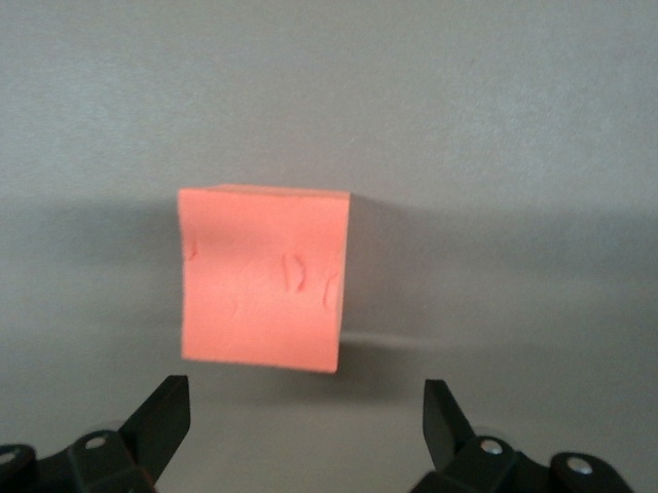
[request] So how far away from us is the spot at pixel (422, 255) in this picture? Measure in inches.
[reply] 7.5
[request] Is distance camera to the orange block smaller than 2.7 inches? Reply YES or NO.
[reply] NO
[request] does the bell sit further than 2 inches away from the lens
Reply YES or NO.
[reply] Can't see any bell
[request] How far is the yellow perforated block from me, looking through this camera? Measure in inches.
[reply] No yellow perforated block in view
